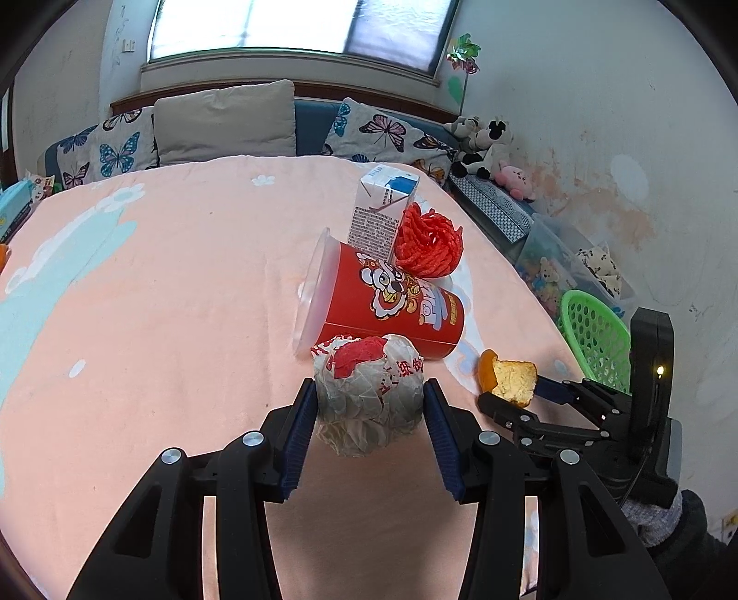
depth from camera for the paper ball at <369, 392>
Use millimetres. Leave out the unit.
107
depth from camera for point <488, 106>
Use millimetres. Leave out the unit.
1181
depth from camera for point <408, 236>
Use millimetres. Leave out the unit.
184
